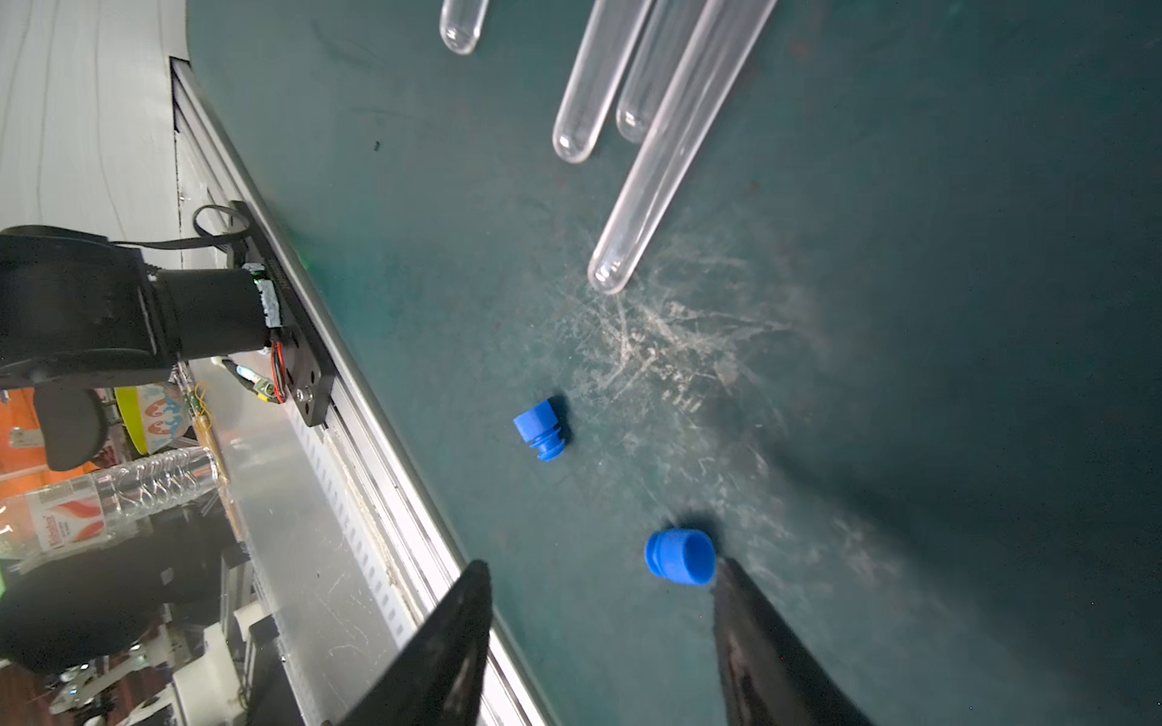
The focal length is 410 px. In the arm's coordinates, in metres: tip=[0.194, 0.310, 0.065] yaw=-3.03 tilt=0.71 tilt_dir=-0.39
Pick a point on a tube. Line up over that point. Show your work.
Tube: pixel (728, 28)
Going straight down, the gripper lands at: (690, 497)
Error right in the picture ≈ 0.008 m
Error up in the picture ≈ 0.128 m
Picture right, in the arm's axes = (cos(yaw), sin(yaw)) = (cos(-3.03), sin(-3.03)) = (-0.994, -0.111)
Picture up, in the arm's axes = (-sin(yaw), cos(yaw)) = (0.111, -0.994)
Move = error right × picture right + error up × picture up = 0.008 × (-0.994, -0.111) + 0.128 × (0.111, -0.994) = (0.006, -0.128) m
New position = tip + move = (0.194, 0.310) + (0.006, -0.128) = (0.200, 0.182) m
Length of the move = √(0.006² + (-0.128)²) = 0.128 m
Lined up to begin with (within 0.02 m)? 0.128 ≥ 0.02, so no
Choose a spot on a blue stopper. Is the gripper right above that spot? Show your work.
Blue stopper: pixel (538, 427)
Going straight down, the gripper lands at: (690, 497)
Error right in the picture ≈ -0.057 m
Error up in the picture ≈ 0.015 m
Picture right, in the arm's axes = (cos(yaw), sin(yaw)) = (cos(-3.03), sin(-3.03)) = (-0.994, -0.111)
Picture up, in the arm's axes = (-sin(yaw), cos(yaw)) = (0.111, -0.994)
Move = error right × picture right + error up × picture up = -0.057 × (-0.994, -0.111) + 0.015 × (0.111, -0.994) = (0.058, -0.009) m
New position = tip + move = (0.194, 0.310) + (0.058, -0.009) = (0.252, 0.301) m
Length of the move = √(0.058² + (-0.009)²) = 0.059 m
Lined up (within 0.02 m)? 0.059 ≥ 0.02, so no
